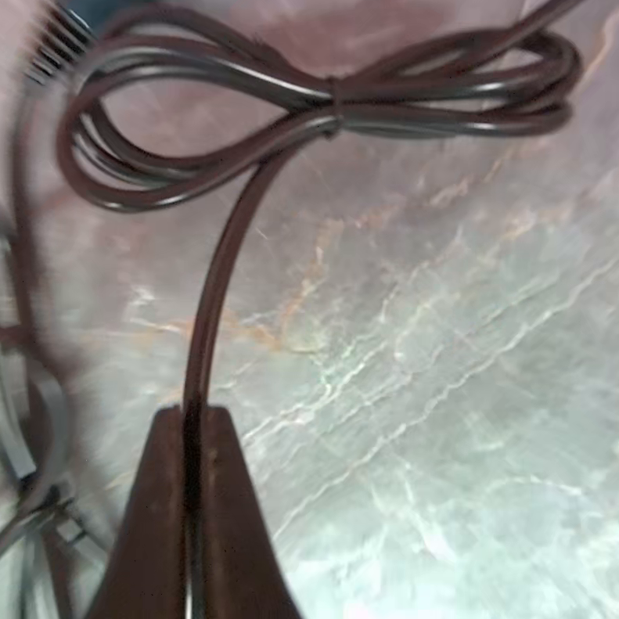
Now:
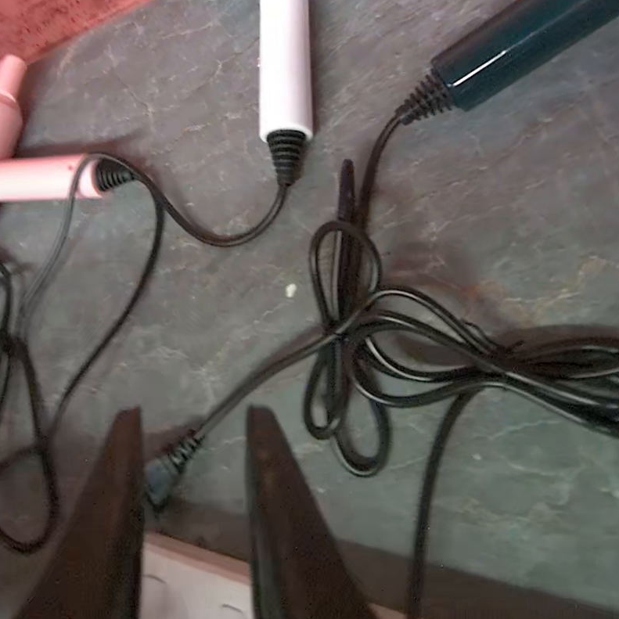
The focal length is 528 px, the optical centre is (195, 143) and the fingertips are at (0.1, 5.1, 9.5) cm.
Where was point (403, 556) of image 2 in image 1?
out of view
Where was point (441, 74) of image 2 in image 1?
out of view
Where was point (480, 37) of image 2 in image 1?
out of view
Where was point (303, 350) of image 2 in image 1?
out of view
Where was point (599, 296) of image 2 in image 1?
[347, 276]
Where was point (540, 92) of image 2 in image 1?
out of view
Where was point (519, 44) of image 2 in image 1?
out of view
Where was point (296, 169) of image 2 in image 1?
out of view
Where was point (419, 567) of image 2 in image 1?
out of view
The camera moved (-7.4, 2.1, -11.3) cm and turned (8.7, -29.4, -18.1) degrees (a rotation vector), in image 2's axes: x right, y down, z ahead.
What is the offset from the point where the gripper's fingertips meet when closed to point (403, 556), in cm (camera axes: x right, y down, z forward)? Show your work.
Same point in image 1: out of view, so can't triangulate
Estimated depth ~ 22.4 cm
Right of the camera ~ 8.9 cm
Down from the camera ~ 16.4 cm
From the fingertips = (right, down, depth) - fingertips = (8.9, 16.4, 22.4) - (0.1, 5.1, 9.5) = (8.8, 11.3, 12.9) cm
Between the fingers? no
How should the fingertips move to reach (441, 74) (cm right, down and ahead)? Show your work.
Same point in image 1: out of view, so can't triangulate
Estimated depth ~ 27.4 cm
Right of the camera ~ 12.8 cm
Down from the camera ~ -3.3 cm
From the fingertips = (right, down, depth) - fingertips = (12.8, -3.3, 27.4) - (0.1, 5.1, 9.5) = (12.7, -8.4, 17.9) cm
Between the fingers? no
